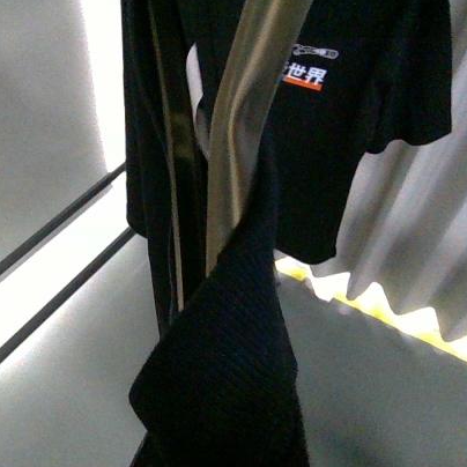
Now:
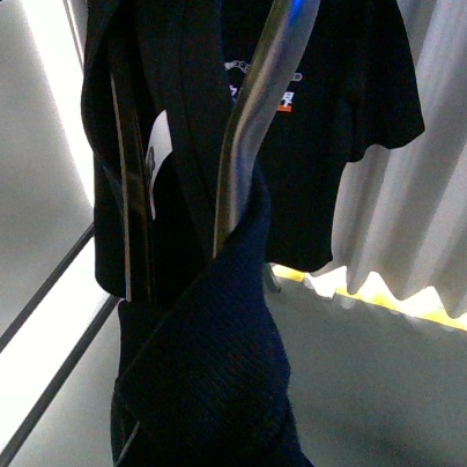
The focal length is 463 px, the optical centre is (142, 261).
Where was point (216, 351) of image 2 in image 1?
on the gripper
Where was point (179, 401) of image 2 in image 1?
on the gripper
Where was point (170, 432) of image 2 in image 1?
on the gripper
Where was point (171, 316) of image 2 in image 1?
on the gripper
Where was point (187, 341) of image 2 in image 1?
on the gripper
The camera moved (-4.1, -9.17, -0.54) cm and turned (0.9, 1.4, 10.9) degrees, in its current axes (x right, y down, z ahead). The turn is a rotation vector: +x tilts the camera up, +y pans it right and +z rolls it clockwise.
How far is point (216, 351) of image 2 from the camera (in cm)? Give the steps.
Match in image 1: it moves with the camera, so can't triangulate
Estimated depth: about 6.6 cm
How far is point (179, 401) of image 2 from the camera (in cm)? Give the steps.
Match in image 1: it moves with the camera, so can't triangulate
Estimated depth: about 6.7 cm
